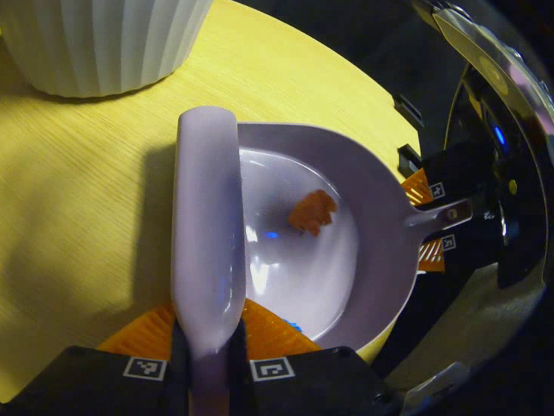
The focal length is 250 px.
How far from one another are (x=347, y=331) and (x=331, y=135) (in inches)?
7.23

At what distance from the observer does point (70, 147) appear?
0.12m

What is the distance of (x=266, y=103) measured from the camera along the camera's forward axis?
22.0cm

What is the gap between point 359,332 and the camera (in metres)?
0.17

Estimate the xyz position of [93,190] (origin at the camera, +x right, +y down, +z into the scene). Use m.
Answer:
(-0.119, -0.011, 0.124)

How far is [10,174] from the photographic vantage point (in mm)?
87

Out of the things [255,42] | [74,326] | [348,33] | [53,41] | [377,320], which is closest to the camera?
[53,41]

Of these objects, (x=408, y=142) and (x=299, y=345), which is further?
(x=408, y=142)

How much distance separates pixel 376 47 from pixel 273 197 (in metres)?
0.89

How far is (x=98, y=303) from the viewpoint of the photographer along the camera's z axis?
111mm

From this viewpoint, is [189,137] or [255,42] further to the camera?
[255,42]

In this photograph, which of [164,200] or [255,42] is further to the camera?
[255,42]

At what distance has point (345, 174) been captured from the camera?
0.689 feet

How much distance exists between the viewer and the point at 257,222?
0.578 ft

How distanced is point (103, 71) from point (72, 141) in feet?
0.21

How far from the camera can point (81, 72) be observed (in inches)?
3.68

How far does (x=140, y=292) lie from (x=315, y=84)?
1.036 feet

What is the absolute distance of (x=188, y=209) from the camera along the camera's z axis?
11.2 centimetres

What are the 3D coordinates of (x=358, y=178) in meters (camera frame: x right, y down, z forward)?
(0.076, -0.028, 0.211)

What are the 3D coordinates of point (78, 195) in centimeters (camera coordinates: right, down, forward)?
(-12.8, -0.7, 11.8)

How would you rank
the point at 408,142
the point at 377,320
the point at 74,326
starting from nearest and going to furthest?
the point at 74,326 → the point at 377,320 → the point at 408,142

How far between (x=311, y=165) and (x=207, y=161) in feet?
0.36

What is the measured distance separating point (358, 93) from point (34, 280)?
45.9cm
